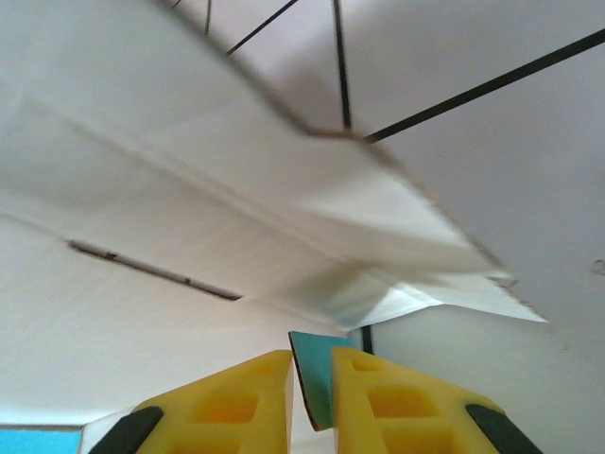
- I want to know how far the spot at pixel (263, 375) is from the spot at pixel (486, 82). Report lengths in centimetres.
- ~10.5 cm
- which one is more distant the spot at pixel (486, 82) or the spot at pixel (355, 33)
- the spot at pixel (355, 33)
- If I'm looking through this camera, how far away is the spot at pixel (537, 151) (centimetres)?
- Depth: 9.9 cm.
